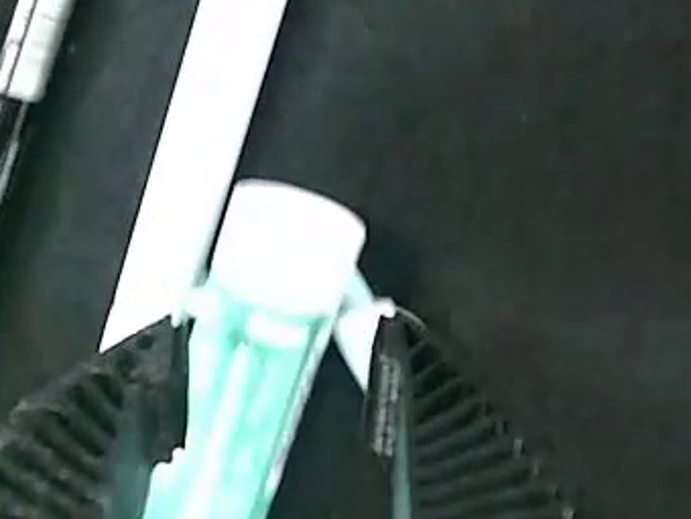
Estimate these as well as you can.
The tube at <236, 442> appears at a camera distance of 12.8 cm.
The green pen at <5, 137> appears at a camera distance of 14.2 cm.
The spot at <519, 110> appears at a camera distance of 14.5 cm.
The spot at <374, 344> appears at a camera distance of 12.6 cm.
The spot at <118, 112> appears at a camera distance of 14.4 cm.
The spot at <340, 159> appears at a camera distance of 14.6 cm.
